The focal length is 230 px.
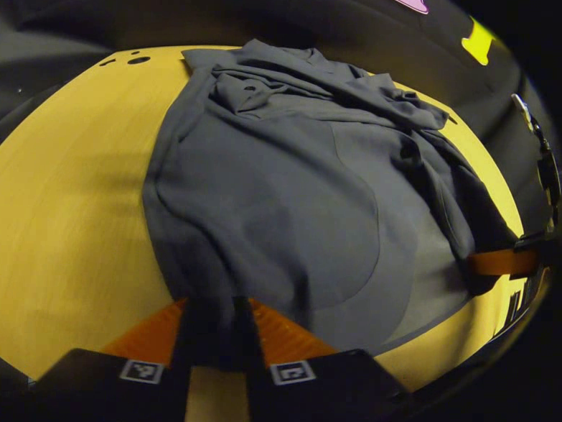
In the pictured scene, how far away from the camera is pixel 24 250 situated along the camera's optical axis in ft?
0.336

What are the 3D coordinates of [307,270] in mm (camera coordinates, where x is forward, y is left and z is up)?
(167, -21, -50)

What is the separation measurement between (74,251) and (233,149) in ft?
0.606

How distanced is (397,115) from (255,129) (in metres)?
0.216

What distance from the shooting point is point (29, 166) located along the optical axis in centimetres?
14.5

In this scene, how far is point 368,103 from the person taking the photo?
0.288m

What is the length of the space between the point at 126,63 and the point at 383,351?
676 mm

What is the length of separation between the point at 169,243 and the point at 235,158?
0.368 feet

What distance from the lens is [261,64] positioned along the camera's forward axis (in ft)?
1.034

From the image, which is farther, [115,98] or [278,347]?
[115,98]

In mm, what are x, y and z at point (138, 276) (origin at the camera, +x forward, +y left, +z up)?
(131, 95, -53)

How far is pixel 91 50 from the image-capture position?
0.314 meters

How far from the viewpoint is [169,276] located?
0.449 ft

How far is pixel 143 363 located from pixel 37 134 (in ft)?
1.249

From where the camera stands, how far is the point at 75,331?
0.091 metres

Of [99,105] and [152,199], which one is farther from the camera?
[99,105]

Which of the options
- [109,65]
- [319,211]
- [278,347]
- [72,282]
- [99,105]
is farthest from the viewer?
[109,65]

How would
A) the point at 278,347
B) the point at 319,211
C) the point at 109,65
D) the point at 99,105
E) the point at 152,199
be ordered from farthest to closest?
the point at 109,65 > the point at 99,105 > the point at 319,211 > the point at 152,199 > the point at 278,347

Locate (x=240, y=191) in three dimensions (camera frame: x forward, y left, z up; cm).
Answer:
(19.4, 3.4, 1.9)

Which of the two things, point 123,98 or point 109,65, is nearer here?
point 123,98

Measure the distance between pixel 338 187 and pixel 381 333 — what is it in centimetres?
15.4

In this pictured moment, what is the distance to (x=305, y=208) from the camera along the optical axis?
19.8 cm

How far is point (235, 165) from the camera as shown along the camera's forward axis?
8.25 inches
